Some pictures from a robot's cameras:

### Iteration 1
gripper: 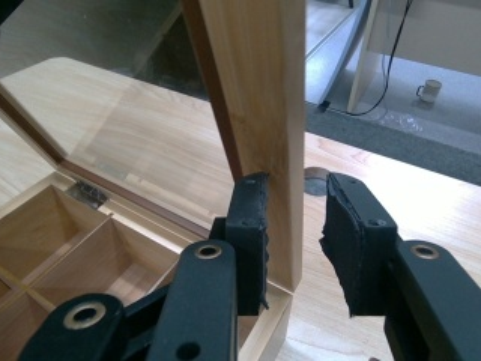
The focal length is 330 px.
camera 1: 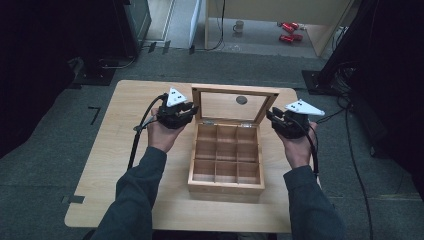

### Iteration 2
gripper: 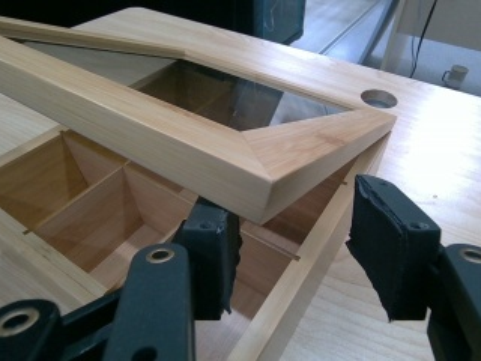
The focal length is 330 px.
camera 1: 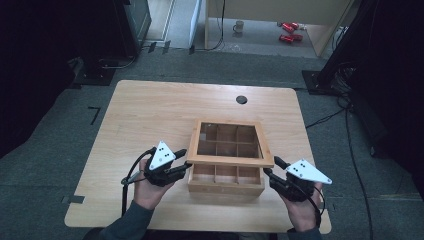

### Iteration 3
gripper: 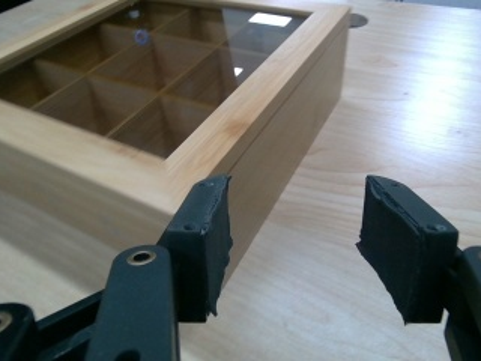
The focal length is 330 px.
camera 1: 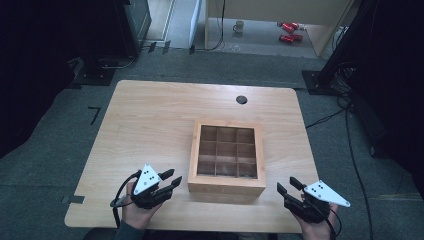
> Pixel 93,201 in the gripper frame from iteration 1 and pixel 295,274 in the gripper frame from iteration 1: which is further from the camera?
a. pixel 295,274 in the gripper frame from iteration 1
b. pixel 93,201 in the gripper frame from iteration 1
b.
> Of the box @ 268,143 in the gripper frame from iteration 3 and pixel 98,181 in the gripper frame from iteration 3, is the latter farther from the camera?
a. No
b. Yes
a.
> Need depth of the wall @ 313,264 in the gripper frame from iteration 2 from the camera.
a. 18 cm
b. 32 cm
a.
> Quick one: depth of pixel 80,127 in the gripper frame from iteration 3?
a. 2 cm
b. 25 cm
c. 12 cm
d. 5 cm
b.
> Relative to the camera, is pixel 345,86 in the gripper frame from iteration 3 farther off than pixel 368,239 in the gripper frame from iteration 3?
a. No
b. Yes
b.
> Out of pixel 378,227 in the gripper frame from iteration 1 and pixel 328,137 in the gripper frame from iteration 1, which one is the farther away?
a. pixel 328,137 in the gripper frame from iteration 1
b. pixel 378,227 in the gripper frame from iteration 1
a.
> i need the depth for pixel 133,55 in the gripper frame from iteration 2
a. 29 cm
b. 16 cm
a.
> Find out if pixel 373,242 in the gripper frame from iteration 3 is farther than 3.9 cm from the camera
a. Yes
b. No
a.
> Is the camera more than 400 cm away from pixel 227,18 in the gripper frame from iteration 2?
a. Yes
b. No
b.
